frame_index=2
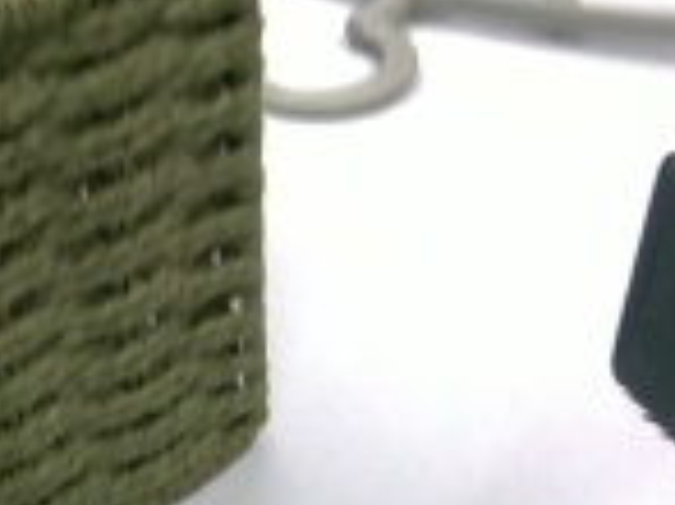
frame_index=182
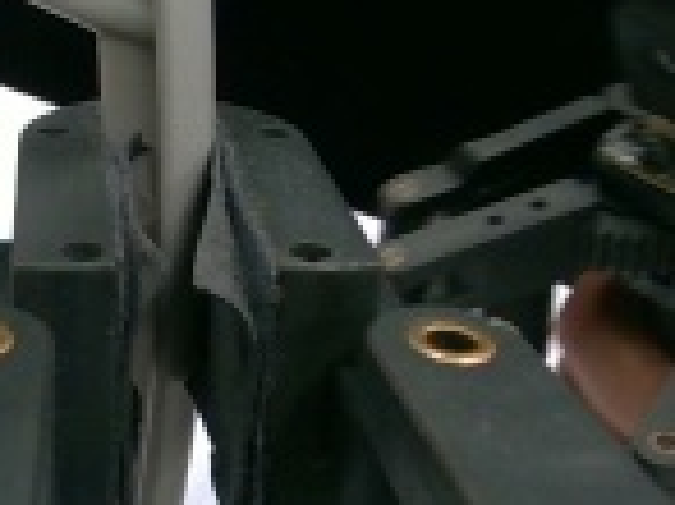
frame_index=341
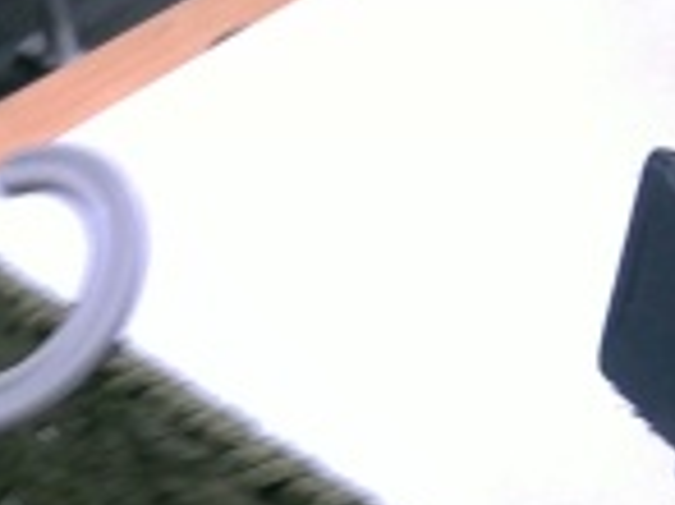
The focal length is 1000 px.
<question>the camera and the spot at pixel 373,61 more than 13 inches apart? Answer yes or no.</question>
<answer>yes</answer>
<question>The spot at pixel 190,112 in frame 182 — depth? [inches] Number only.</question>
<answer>3.8</answer>
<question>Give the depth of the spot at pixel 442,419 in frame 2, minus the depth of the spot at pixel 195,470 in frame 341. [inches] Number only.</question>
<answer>2.4</answer>
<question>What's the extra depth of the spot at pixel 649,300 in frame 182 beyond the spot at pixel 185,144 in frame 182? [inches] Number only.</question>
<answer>6.1</answer>
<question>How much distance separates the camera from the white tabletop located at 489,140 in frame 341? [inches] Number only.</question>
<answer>17.6</answer>
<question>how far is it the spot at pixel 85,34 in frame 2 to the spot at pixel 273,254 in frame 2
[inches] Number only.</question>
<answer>5.7</answer>
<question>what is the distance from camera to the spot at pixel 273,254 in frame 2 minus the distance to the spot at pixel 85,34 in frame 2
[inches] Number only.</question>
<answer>5.6</answer>
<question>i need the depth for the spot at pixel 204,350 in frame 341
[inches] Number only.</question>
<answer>14.0</answer>
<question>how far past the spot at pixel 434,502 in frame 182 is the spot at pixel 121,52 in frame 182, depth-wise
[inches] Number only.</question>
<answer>1.2</answer>
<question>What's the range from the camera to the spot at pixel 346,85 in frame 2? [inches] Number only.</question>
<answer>13.9</answer>
